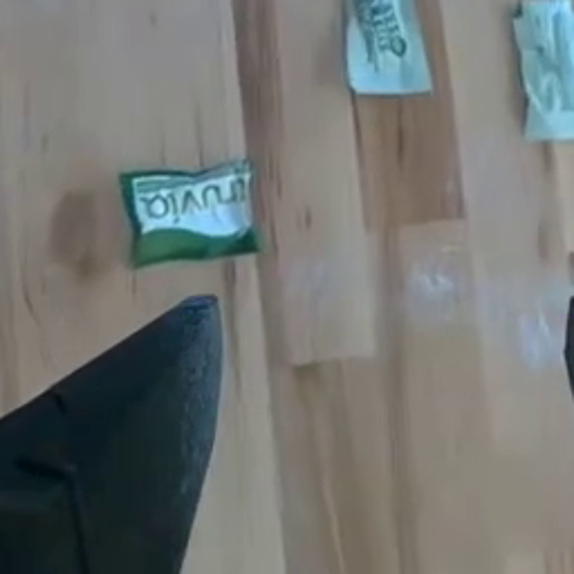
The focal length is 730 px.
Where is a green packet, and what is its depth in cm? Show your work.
Pixel: (189, 214)
Edges: (128, 220), (253, 205)
Span in the image = √((253 - 128)² + (220 - 205)²) = 126 px
Actual span ≈ 4.6 cm
Distance from the camera = focal length × actual span / span in the image = 730 × 4.6 / 126 = 26.7 cm
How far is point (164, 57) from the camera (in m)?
0.28
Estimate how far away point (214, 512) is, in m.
0.27
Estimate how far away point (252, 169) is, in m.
0.28
